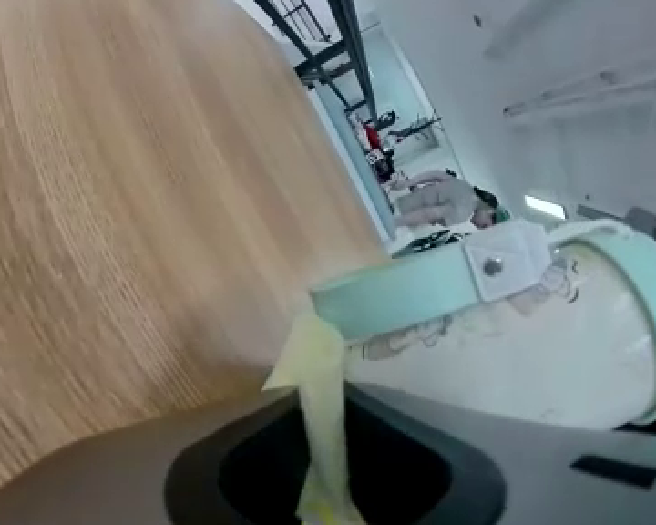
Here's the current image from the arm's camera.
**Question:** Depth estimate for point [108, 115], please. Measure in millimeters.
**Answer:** 101 millimeters

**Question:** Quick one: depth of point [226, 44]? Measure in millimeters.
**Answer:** 271 millimeters

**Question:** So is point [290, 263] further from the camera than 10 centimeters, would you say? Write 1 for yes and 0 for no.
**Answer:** 1

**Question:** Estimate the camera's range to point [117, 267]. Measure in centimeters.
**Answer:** 9.0 centimeters

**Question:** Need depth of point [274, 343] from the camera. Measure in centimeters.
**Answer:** 16.6 centimeters

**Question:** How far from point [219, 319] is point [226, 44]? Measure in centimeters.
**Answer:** 33.6 centimeters

